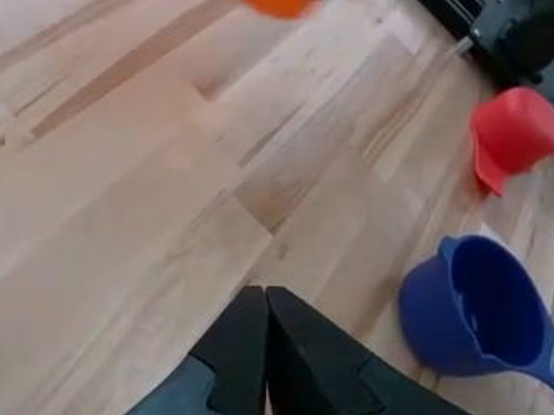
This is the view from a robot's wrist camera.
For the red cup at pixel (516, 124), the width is 8.8 centimeters.
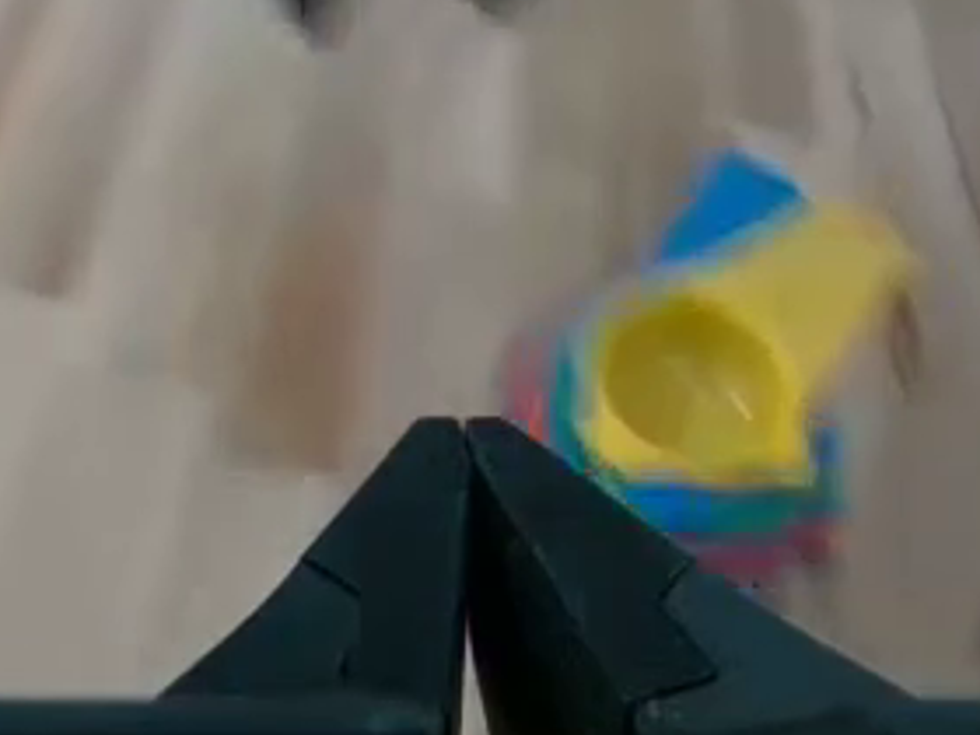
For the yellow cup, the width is 5.2 centimeters.
